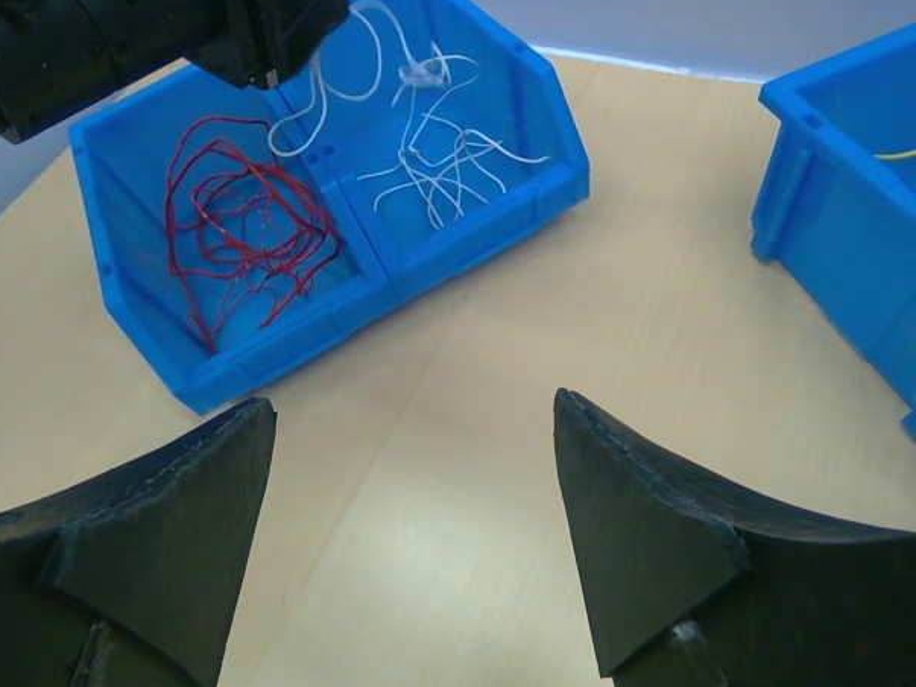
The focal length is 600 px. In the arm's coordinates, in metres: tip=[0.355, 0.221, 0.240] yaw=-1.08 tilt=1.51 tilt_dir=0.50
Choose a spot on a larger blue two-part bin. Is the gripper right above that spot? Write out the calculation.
Larger blue two-part bin: pixel (836, 205)
Going straight down, the gripper lands at: (515, 598)
Offset right in the image: about 0.191 m
Offset up in the image: about 0.161 m
Image right, in the arm's axes = (cos(yaw), sin(yaw)) = (cos(-1.08), sin(-1.08)) = (0.471, -0.882)
Image up, in the arm's axes = (-sin(yaw), cos(yaw)) = (0.882, 0.471)
Move = offset right * image right + offset up * image up = 0.191 * (0.471, -0.882) + 0.161 * (0.882, 0.471) = (0.232, -0.093) m
New position = tip + move = (0.355, 0.221) + (0.232, -0.093) = (0.587, 0.128) m
Distance to move = sqrt(0.232^2 + (-0.093)^2) = 0.250 m
Lined up (within 0.02 m)? 0.250 >= 0.02, so no
